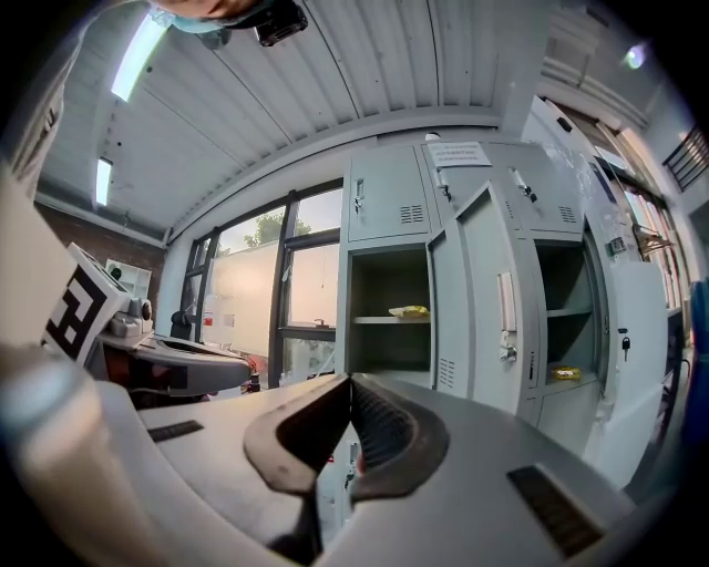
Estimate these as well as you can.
Camera-to-packet at [407, 311] range in centimeters? No need to be exact. It may not be in the frame, in which case answer 'n/a'. -> approximately 45 cm
Depth of the point at [310, 183] from the viewer in centimeters? No need to be exact. -> approximately 164 cm
